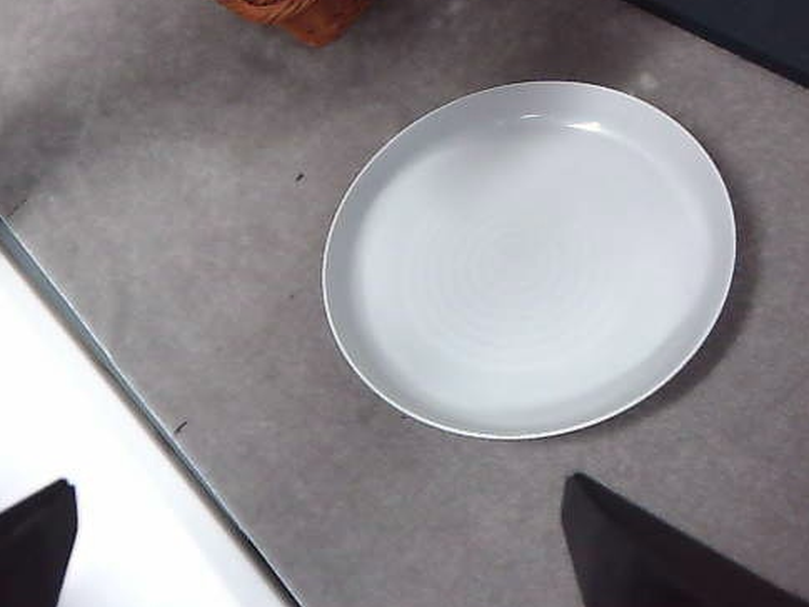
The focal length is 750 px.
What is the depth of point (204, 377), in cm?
40.8
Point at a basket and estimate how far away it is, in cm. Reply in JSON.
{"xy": [316, 17], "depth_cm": 44.3}
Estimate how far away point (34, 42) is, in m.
0.589
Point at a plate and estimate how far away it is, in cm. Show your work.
Location: (527, 264)
Edge pixels: (324, 260), (734, 260)
Size in pixels = 734 − 324 = 410 px
Physical size ≈ 18.5 cm
Distance = focal length × physical size / size in pixels = 750 × 18.5 / 410 = 33.8 cm
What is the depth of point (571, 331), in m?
0.341
